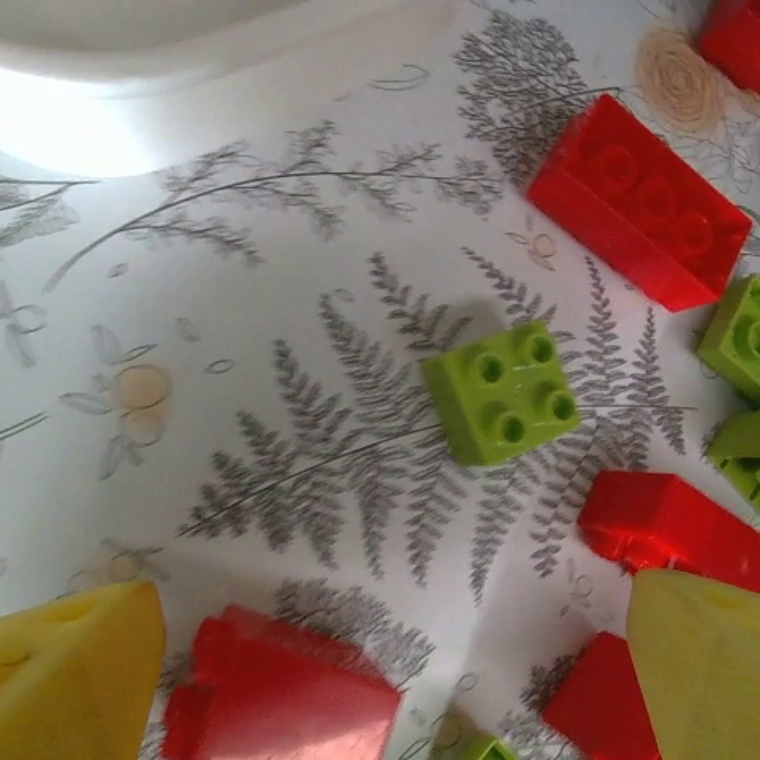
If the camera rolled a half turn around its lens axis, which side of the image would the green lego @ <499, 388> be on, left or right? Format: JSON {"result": "left"}
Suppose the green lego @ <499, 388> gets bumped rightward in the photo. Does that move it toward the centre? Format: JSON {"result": "no"}
